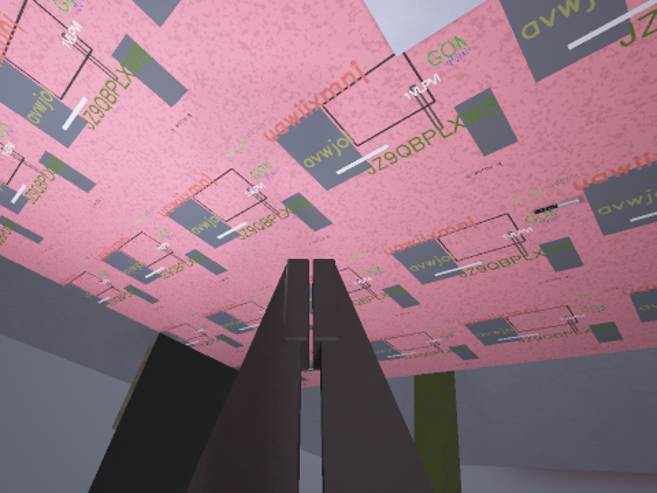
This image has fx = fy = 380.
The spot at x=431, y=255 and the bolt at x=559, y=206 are 4.7 inches apart.
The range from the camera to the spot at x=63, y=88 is 11.4 inches.
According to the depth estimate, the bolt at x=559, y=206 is 12.1 inches from the camera.
